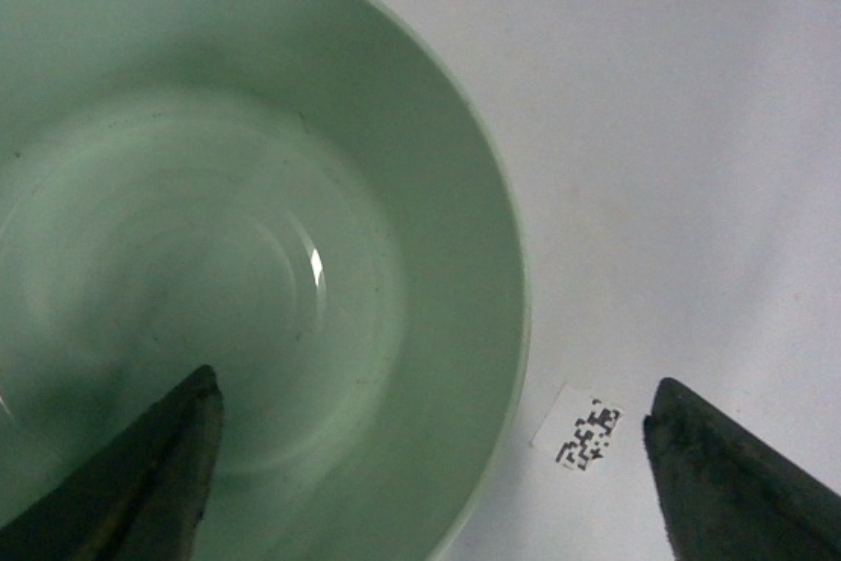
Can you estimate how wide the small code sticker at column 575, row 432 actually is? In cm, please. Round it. 2 cm.
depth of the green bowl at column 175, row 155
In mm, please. 134 mm.
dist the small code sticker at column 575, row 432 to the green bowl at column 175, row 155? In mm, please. 114 mm.
